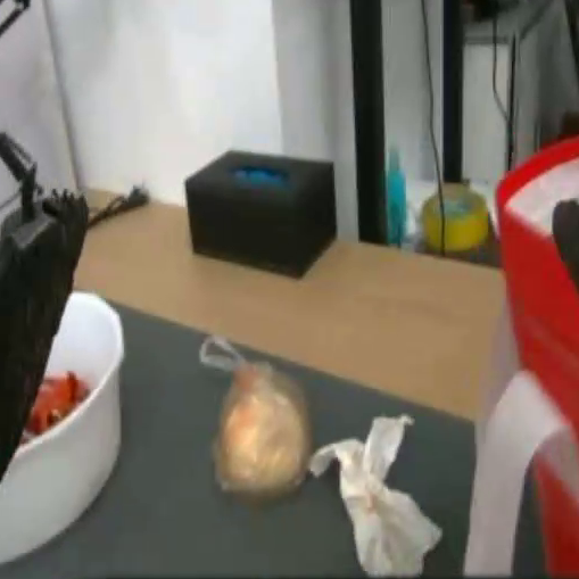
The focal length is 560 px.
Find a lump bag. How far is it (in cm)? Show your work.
Location: (257, 427)
Opposite edges: (219, 417), (307, 406)
Span in pixels = sqrt((307 - 219)**2 + (417 - 406)**2) = 89 px
Actual span ~ 8.1 cm
Distance = focal length * actual span / span in pixels = 560 * 8.1 / 89 = 51.0 cm
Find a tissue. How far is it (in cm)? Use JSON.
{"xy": [383, 491], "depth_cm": 45.1}
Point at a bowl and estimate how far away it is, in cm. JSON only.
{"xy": [76, 422], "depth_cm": 46.1}
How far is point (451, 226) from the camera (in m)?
1.06
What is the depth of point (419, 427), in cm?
54.3
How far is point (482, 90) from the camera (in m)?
1.76
